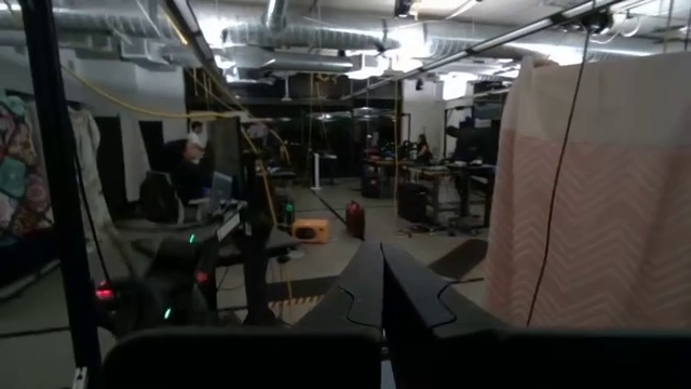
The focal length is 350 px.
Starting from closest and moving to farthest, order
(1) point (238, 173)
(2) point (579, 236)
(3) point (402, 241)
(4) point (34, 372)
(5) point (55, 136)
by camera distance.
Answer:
1. (5) point (55, 136)
2. (1) point (238, 173)
3. (2) point (579, 236)
4. (4) point (34, 372)
5. (3) point (402, 241)

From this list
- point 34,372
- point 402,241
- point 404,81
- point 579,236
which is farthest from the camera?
point 404,81

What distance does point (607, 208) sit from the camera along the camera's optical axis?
147.5 centimetres

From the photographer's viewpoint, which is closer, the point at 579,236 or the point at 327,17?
the point at 579,236

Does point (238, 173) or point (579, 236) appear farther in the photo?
point (579, 236)

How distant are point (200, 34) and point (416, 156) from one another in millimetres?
3831

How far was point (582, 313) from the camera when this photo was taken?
158.6 centimetres

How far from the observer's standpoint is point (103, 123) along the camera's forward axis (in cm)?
467.1

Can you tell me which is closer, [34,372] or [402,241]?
[34,372]

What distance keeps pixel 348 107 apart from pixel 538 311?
17.577 ft

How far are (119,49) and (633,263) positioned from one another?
5.77m

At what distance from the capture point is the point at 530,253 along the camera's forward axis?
1726 mm

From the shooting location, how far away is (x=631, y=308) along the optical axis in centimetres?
146.4

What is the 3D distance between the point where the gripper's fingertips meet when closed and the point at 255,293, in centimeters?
75.4

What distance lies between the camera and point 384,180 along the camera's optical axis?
249.00 inches

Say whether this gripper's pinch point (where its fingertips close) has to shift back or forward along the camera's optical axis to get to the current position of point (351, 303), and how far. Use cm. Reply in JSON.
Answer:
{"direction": "back", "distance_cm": 4.0}

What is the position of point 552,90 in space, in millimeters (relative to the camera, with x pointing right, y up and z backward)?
(923, 480, -1581)

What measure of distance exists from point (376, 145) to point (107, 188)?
13.835 feet

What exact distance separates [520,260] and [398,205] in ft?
11.82

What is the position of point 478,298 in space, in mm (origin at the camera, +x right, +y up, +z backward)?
(1132, -888, -3045)

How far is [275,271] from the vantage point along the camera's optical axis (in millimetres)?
3366

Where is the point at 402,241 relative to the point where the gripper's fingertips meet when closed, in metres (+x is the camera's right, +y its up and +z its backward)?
(0.672, -0.554, -4.365)

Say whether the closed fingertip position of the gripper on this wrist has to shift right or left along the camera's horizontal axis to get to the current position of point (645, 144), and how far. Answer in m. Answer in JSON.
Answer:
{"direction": "right", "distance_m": 1.156}

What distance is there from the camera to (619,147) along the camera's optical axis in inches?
56.00

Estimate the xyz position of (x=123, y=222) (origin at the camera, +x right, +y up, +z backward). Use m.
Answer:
(-3.147, -0.359, -4.892)

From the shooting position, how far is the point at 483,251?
4153 millimetres

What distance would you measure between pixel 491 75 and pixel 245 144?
5.33 metres
